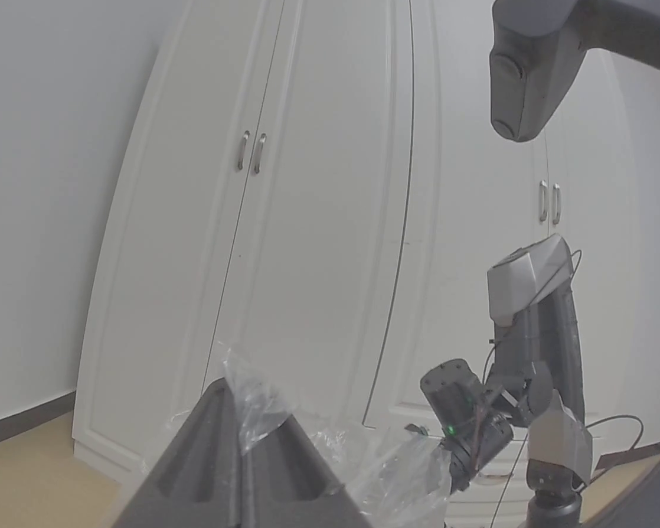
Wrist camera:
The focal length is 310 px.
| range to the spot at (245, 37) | 29 inches |
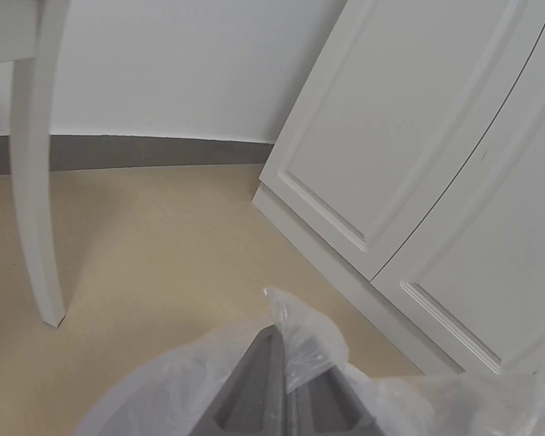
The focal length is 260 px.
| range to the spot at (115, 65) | 18 inches |
